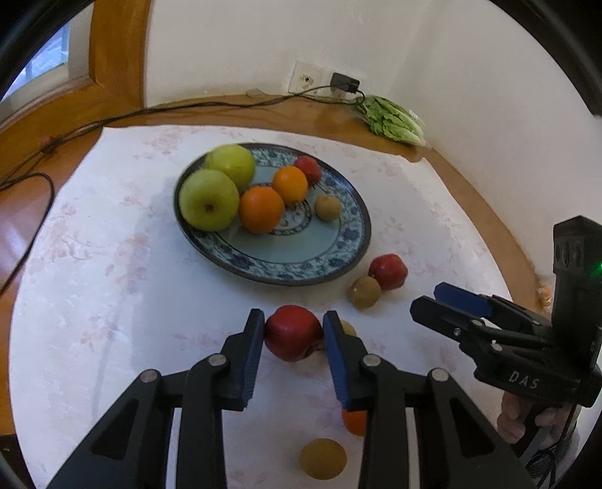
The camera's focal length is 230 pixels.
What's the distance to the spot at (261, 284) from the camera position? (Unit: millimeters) 160mm.
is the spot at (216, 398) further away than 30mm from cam Yes.
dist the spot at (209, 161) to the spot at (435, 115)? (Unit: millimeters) 734mm.
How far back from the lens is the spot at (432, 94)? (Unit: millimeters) 498mm.
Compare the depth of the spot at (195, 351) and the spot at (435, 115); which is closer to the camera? The spot at (195, 351).
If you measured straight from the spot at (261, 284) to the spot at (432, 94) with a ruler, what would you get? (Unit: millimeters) 782mm.
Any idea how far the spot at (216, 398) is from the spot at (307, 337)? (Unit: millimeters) 60mm.
